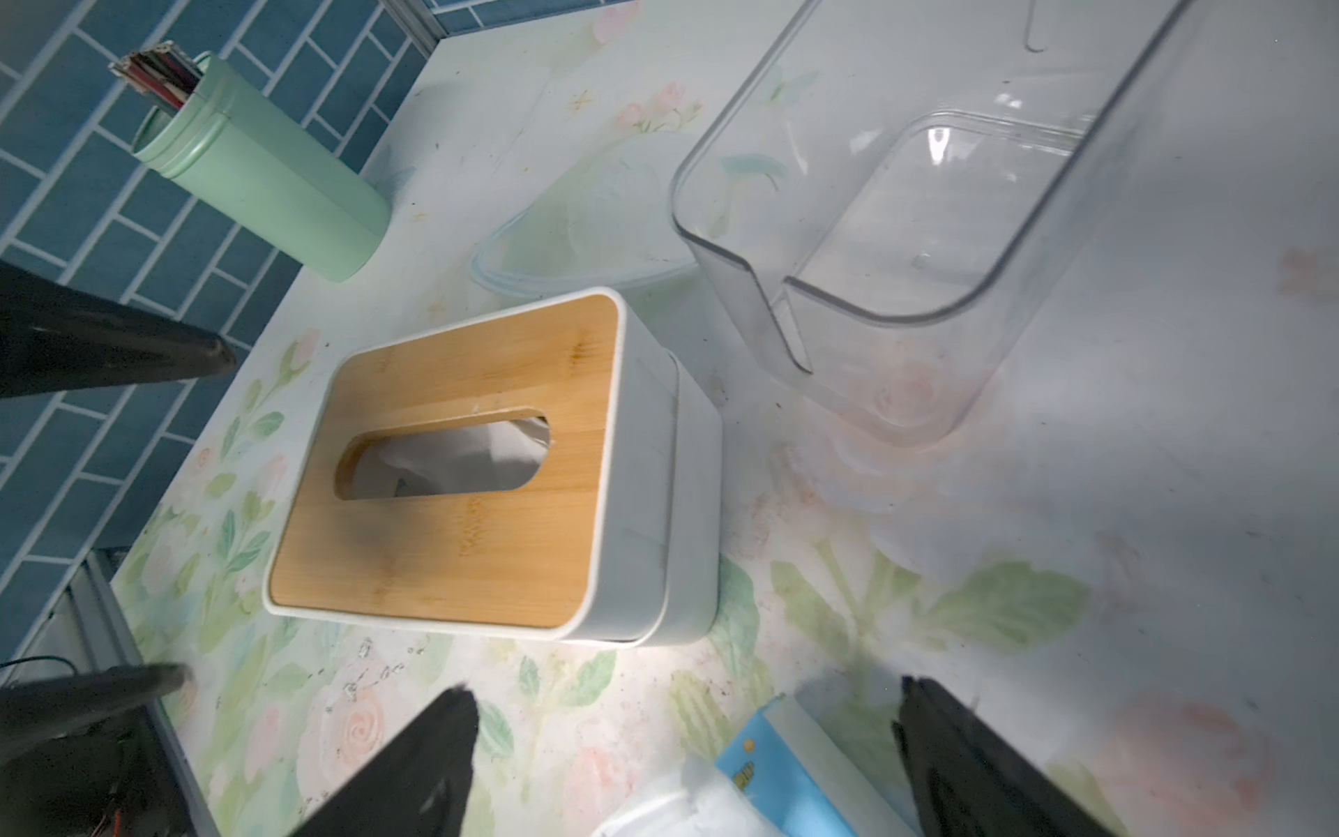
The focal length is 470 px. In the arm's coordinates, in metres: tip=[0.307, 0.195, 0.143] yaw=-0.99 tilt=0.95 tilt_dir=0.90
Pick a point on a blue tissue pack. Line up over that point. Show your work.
Blue tissue pack: pixel (785, 786)
Going straight down, the gripper lands at: (797, 680)
Error right in the image ≈ 0.006 m (measured in the arm's xy plane; from this camera angle, the point appears left of the landing spot)
Error up in the image ≈ -0.024 m
Image right, in the arm's axes = (cos(yaw), sin(yaw)) = (cos(-0.99), sin(-0.99)) = (0.549, -0.836)
Image up, in the arm's axes = (-sin(yaw), cos(yaw)) = (0.836, 0.549)
Move = error right × image right + error up × image up = 0.006 × (0.549, -0.836) + (-0.024) × (0.836, 0.549) = (-0.017, -0.018) m
New position = tip + move = (0.307, 0.195) + (-0.017, -0.018) = (0.290, 0.177) m
Distance to move = √((-0.017)² + (-0.018)²) = 0.025 m
Lined up before moving (within 0.02 m)? 0.025 ≥ 0.02, so no
